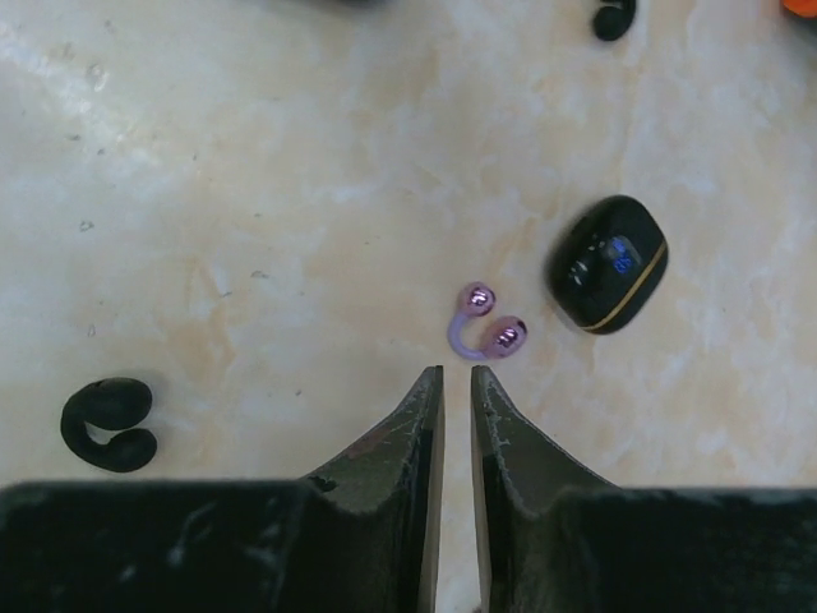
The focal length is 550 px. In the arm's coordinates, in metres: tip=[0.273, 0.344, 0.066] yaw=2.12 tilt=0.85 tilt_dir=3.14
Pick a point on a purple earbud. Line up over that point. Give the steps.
Purple earbud: at (504, 335)
Where the gripper would land: (382, 345)
Offset right in the picture ~ 0.043 m
Offset up in the picture ~ 0.002 m
Picture right, in the arm's axes = (cos(yaw), sin(yaw)) = (cos(2.12), sin(2.12)) = (-0.522, 0.853)
Picture up, in the arm's axes = (-sin(yaw), cos(yaw)) = (-0.853, -0.522)
Move = offset right * picture right + offset up * picture up = 0.043 * (-0.522, 0.853) + 0.002 * (-0.853, -0.522) = (-0.024, 0.036) m
New position = tip + move = (0.273, 0.344) + (-0.024, 0.036) = (0.249, 0.380) m
Distance to move = sqrt((-0.024)**2 + 0.036**2) = 0.043 m
Already lined up (within 0.02 m)? 0.043 >= 0.02, so no
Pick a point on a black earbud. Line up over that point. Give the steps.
Black earbud: at (109, 405)
Where the gripper would land: (382, 345)
Offset right in the picture ~ -0.082 m
Offset up in the picture ~ -0.005 m
Picture right, in the arm's axes = (cos(yaw), sin(yaw)) = (cos(2.12), sin(2.12)) = (-0.522, 0.853)
Picture up, in the arm's axes = (-sin(yaw), cos(yaw)) = (-0.853, -0.522)
Move = offset right * picture right + offset up * picture up = -0.082 * (-0.522, 0.853) + (-0.005) * (-0.853, -0.522) = (0.047, -0.067) m
New position = tip + move = (0.273, 0.344) + (0.047, -0.067) = (0.320, 0.277) m
Distance to move = sqrt(0.047**2 + (-0.067)**2) = 0.082 m
Already lined up (within 0.02 m)? 0.082 >= 0.02, so no
